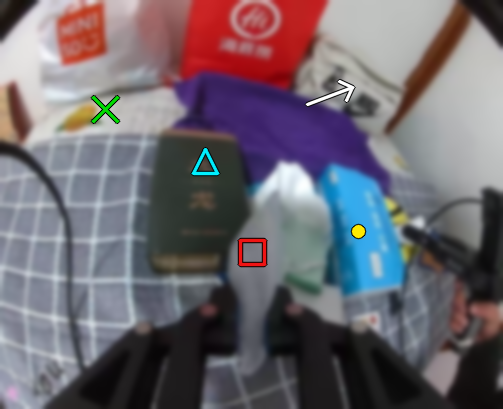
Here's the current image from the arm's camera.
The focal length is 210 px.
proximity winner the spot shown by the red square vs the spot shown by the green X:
The spot shown by the red square
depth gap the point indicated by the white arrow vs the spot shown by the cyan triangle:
20.3 centimetres
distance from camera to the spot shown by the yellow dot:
19.4 centimetres
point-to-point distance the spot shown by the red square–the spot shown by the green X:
33.0 centimetres
